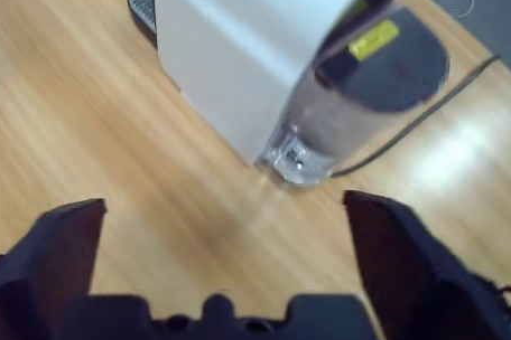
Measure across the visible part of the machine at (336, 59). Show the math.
True size ≈ 28.2 cm
Edges: (159, 59), (447, 59)
Apparent size = 447 - 159 = 288 px
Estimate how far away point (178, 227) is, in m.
0.350
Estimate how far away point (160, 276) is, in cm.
33.3
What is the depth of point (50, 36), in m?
0.399
